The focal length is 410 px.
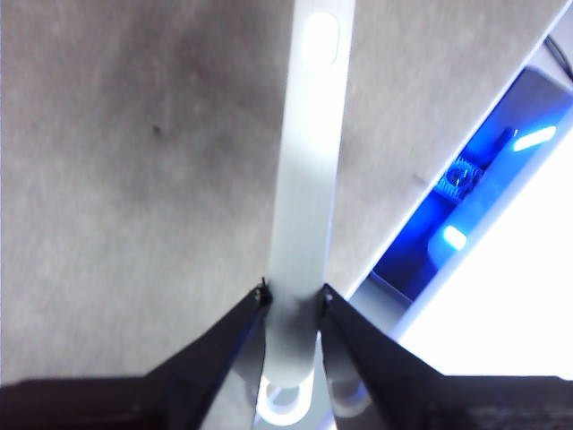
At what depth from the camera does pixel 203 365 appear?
8.2cm

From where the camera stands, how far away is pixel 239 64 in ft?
0.778

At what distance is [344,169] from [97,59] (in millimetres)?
164

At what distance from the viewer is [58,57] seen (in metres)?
0.251

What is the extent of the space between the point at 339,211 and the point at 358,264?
3.3 cm

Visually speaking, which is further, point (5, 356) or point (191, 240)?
point (5, 356)

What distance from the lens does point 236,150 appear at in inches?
9.54

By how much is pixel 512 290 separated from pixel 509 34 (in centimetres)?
14.9

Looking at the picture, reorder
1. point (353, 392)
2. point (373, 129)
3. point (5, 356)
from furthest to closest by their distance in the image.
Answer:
point (5, 356) > point (373, 129) > point (353, 392)

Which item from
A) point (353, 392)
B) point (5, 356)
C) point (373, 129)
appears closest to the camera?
point (353, 392)

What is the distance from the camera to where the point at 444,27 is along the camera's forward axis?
0.730ft

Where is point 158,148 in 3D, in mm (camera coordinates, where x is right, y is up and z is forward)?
(-82, 41, 248)

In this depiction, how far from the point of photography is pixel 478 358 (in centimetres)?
26.1

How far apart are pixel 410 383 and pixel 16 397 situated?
5.5cm

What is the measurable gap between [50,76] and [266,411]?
240mm

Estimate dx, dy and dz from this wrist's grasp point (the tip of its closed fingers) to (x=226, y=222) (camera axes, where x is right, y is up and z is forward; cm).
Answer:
(-4.1, 2.3, 11.5)

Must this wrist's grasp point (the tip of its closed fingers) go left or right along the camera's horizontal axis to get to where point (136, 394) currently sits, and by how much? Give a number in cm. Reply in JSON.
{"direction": "left", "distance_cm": 2.1}

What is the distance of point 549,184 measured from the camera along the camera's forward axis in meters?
0.241

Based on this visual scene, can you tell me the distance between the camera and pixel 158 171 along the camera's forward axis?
0.817ft

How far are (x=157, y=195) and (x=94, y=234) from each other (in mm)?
49

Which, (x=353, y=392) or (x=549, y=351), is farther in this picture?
(x=549, y=351)

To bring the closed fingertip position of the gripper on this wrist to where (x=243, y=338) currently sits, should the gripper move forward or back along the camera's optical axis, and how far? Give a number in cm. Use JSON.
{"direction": "back", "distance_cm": 3.9}

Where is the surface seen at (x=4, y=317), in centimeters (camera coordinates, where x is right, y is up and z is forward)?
(-19.3, -6.8, 27.2)

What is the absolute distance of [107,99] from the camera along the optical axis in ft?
0.817

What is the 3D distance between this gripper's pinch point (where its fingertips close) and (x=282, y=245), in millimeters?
23

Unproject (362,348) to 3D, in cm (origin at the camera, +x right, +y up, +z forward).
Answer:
(1.5, -2.9, 8.9)
